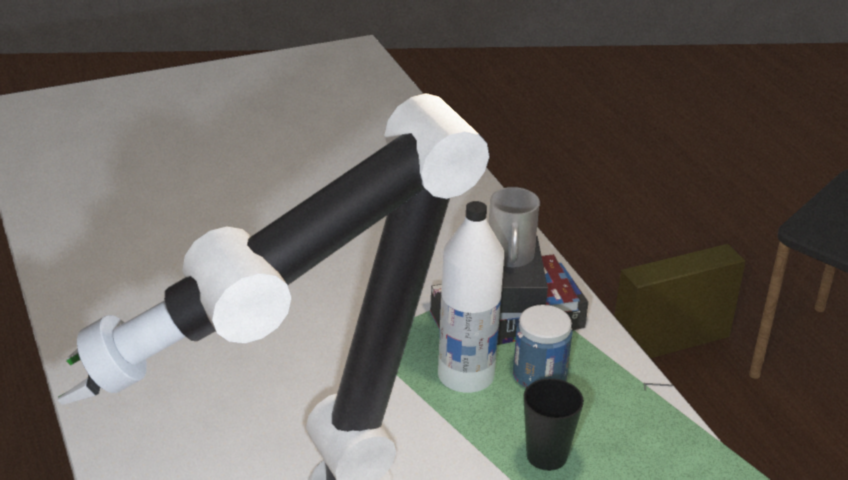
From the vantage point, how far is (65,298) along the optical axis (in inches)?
83.63

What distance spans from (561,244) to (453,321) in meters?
2.010

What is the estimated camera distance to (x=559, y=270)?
2098mm

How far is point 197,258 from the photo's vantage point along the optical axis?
4.525 ft

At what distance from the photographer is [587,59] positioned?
485.4cm

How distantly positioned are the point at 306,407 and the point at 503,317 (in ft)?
1.112

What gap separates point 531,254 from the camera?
6.632 ft

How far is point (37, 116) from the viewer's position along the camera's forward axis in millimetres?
2603

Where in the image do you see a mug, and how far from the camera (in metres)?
[515,224], 1.959 metres

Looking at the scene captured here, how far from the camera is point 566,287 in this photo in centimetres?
206.1

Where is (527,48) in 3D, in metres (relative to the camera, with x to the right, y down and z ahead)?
(0.394, -0.730, 4.915)

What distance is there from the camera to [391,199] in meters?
1.451

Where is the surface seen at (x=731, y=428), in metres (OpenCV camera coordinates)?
(0.772, 0.473, 3.236)

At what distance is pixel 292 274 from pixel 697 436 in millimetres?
784

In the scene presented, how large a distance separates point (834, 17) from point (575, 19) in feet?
3.317

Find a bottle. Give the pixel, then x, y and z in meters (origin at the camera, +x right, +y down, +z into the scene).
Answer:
(470, 303), at (0.067, 0.092, 1.864)

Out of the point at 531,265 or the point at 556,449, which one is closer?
the point at 556,449

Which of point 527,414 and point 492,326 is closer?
point 527,414

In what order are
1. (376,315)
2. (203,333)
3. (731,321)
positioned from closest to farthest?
(203,333) → (376,315) → (731,321)
